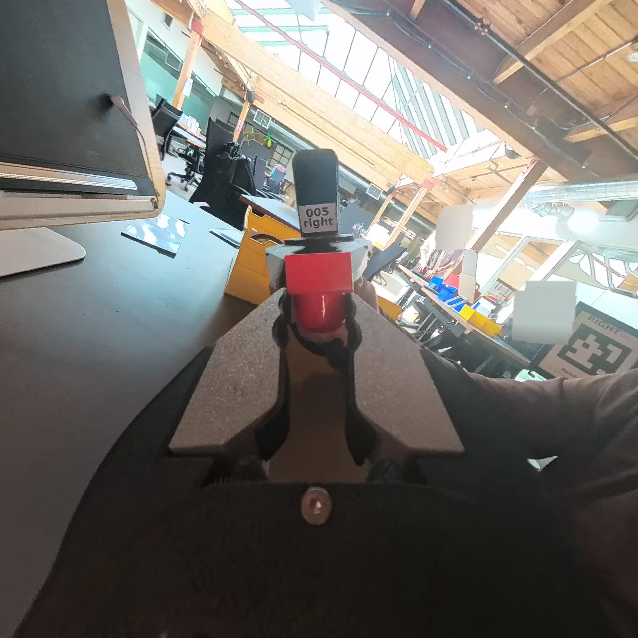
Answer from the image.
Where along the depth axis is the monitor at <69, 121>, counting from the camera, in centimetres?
20.0 centimetres

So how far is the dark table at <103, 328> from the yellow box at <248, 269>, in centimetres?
19.1 centimetres

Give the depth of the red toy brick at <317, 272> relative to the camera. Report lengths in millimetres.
121 millimetres

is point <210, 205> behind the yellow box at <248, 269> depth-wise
yes

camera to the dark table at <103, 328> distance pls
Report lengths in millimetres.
228 millimetres

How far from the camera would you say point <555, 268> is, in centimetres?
431.1 centimetres

